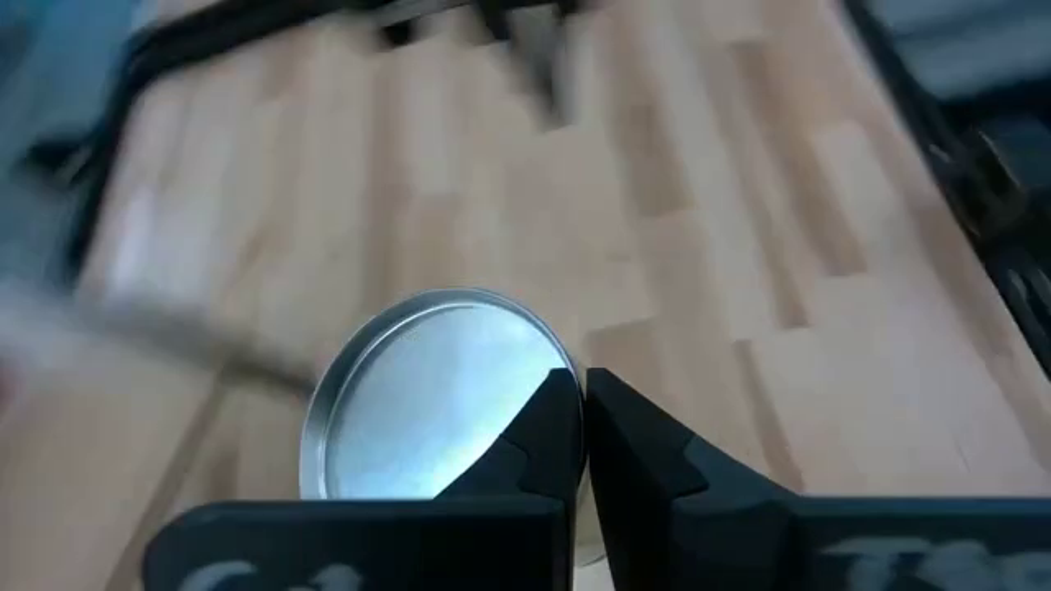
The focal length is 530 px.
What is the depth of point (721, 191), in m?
0.364
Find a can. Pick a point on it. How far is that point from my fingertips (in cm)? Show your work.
Where the fingertips would meet: at (580, 394), depth ≈ 11.0 cm
Can: at (432, 378), depth ≈ 12.9 cm
Ahead = object depth - fingertip depth = 12.9 - 11.0 = 1.9 cm
Right of the fingertips ≈ -3.4 cm
Down from the fingertips ≈ 0.0 cm
Straight-line distance = √(ahead² + right² + down²) = √(1.9² + (-3.4)² + 0.0²) = 3.9 cm
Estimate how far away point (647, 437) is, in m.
0.074
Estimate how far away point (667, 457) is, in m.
0.068
